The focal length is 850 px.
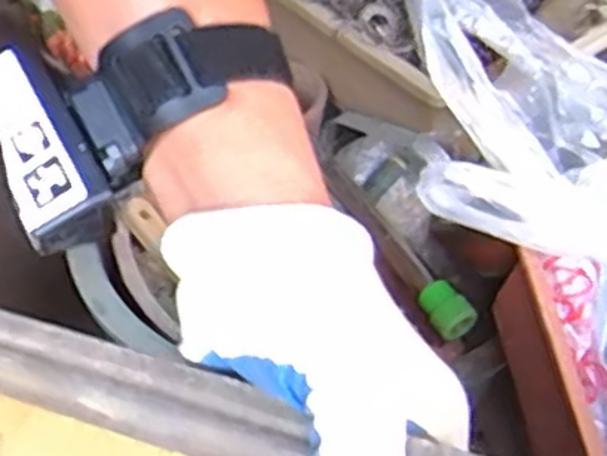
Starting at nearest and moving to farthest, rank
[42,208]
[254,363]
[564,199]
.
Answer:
[254,363]
[42,208]
[564,199]

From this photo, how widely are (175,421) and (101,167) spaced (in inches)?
3.55

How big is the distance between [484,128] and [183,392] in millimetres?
416

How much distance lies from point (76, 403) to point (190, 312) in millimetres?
48

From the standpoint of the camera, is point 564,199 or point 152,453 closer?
point 152,453

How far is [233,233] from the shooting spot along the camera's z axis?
11.19 inches

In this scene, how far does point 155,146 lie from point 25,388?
0.303 ft

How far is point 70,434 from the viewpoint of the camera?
27.8cm

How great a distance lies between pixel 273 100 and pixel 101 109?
62 mm

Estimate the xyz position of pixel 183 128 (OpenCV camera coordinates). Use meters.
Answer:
(-0.040, -0.033, 0.285)

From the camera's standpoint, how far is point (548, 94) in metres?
0.67

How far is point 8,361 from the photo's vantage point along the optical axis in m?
0.29

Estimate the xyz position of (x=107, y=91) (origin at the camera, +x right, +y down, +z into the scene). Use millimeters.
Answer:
(-68, -47, 300)

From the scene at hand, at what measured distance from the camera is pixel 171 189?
0.30 meters

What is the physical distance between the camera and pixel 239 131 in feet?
0.92

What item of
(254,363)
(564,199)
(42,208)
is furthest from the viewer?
(564,199)

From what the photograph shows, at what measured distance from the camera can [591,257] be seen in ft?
2.02

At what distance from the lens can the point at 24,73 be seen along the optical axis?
304mm

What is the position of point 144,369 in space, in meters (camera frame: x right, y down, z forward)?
(-0.053, 0.047, 0.286)

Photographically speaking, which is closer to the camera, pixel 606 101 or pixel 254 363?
pixel 254 363

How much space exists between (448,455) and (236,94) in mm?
135

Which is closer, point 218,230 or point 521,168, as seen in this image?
point 218,230

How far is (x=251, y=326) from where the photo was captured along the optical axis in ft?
0.96
